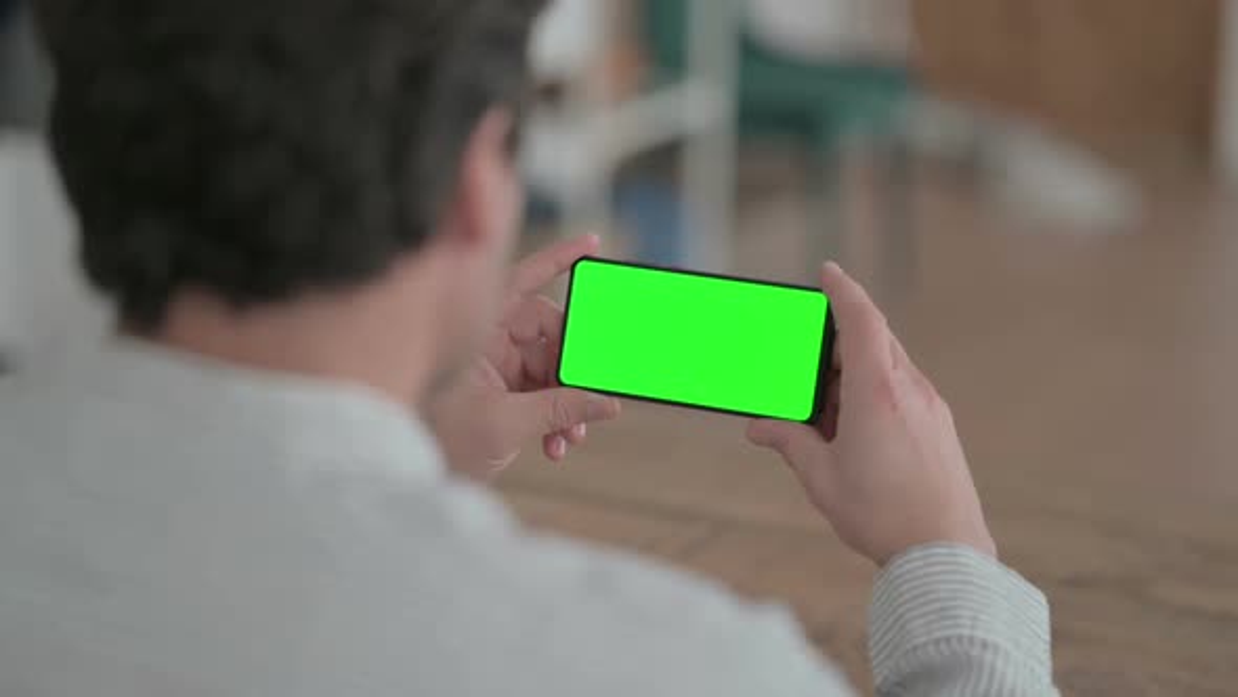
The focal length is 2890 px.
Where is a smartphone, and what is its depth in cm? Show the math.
Pixel: (697, 341)
Edges: (565, 320), (829, 360)
Size in pixels = sqrt((829 - 565)**2 + (360 - 320)**2) = 267 px
Physical size ~ 15.0 cm
Distance = focal length * physical size / size in pixels = 2890 * 15.0 / 267 = 162.4 cm
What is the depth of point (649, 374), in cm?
162.3
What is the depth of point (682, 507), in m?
1.98
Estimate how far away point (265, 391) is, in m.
1.18
